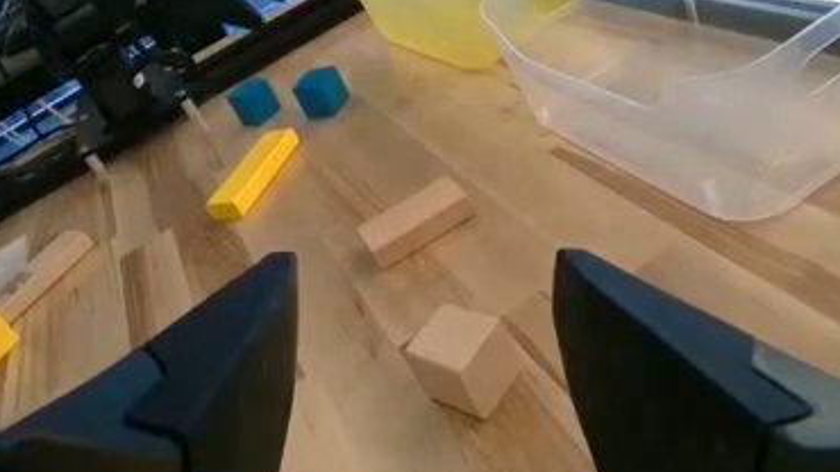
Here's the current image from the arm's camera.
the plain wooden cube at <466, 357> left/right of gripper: right
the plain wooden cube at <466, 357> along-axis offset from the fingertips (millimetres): 144
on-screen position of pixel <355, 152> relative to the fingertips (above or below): above
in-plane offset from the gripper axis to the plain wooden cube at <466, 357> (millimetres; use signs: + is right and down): (29, 119)
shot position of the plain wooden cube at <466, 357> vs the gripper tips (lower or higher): lower
